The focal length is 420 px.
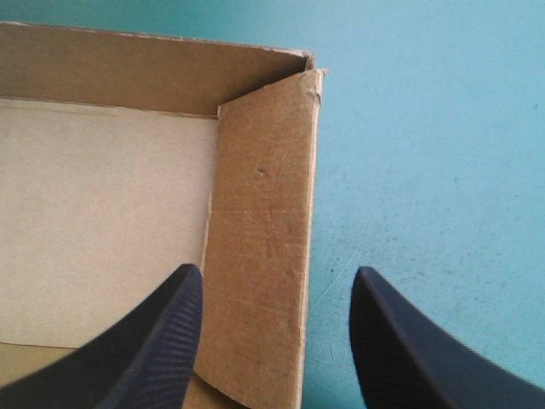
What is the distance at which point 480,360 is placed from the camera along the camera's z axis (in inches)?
3.00

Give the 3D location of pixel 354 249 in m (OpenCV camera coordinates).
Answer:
(0.061, 0.047, 0.310)

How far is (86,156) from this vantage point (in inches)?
12.16

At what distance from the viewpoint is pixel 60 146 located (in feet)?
1.014

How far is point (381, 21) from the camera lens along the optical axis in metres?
0.329

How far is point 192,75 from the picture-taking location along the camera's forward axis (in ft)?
0.802

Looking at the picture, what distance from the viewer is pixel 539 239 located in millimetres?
311

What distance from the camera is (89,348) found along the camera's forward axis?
0.251 feet

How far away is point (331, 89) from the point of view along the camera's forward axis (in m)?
0.323

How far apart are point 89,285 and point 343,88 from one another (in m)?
0.235

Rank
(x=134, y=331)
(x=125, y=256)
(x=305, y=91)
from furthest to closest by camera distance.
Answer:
1. (x=125, y=256)
2. (x=305, y=91)
3. (x=134, y=331)

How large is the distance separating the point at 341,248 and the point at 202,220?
105mm

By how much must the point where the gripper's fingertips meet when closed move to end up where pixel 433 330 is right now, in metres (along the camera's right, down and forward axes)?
(0.032, -0.003, -0.036)

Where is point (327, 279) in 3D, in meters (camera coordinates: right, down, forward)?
(0.041, 0.069, 0.308)

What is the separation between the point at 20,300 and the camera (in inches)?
11.64

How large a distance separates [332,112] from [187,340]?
0.245 m

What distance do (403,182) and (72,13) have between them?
11.23 inches

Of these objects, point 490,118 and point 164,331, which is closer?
point 164,331

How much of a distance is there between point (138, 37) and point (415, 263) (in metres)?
0.237

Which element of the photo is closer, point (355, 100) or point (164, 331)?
point (164, 331)

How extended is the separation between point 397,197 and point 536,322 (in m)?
0.131

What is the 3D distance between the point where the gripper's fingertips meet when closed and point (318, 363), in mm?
204

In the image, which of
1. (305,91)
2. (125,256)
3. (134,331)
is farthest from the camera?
(125,256)

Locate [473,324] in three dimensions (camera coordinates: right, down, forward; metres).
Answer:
(0.144, 0.100, 0.303)

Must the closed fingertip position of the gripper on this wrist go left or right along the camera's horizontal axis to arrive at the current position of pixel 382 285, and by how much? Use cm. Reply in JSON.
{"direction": "right", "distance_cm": 2.6}

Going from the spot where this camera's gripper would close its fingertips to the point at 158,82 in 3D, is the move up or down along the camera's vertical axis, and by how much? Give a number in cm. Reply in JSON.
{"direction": "up", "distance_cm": 9.5}

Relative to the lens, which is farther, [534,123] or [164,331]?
[534,123]
